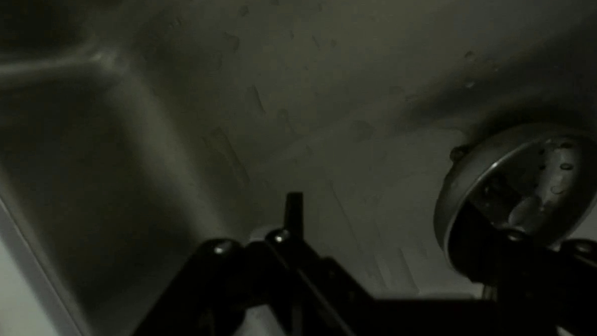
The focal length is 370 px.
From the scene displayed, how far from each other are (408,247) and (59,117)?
0.889 ft

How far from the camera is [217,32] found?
0.851ft

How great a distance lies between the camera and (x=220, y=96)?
0.279 m

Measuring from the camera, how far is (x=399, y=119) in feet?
0.703

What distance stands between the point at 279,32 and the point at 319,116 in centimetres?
5.8

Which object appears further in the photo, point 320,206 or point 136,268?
point 136,268

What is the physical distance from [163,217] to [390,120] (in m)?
0.210

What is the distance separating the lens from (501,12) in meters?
0.170

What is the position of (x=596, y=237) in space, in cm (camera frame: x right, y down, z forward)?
(15.2, 3.6, 18.5)

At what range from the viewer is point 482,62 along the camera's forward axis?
181 millimetres

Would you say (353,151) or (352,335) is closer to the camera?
(352,335)

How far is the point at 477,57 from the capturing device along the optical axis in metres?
0.182

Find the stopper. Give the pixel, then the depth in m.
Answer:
[547,181], 0.169 m

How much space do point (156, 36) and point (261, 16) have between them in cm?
9.6

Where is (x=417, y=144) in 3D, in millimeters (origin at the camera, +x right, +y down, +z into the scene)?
(70, -13, 214)

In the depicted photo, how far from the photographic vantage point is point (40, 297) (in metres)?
0.255

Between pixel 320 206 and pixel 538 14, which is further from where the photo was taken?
pixel 320 206

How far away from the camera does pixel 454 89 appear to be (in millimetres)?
193
